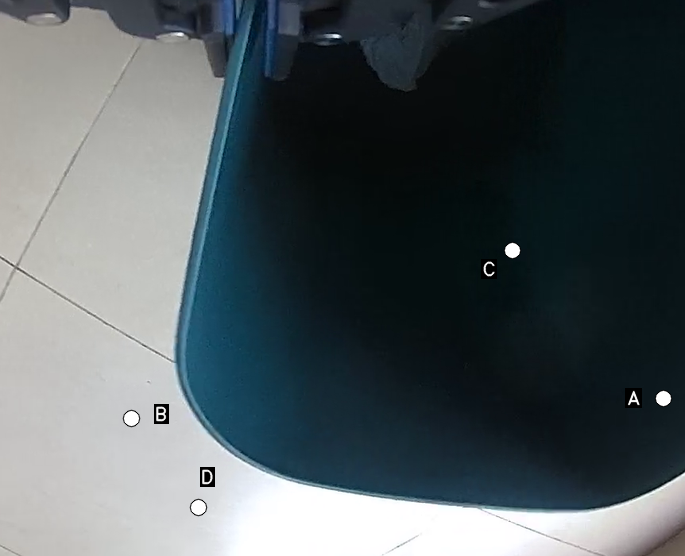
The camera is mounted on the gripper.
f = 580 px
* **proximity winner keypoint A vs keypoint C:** keypoint A
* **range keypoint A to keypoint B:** 0.53 m
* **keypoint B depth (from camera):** 0.60 m
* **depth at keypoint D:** 0.69 m
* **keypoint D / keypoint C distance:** 0.57 m
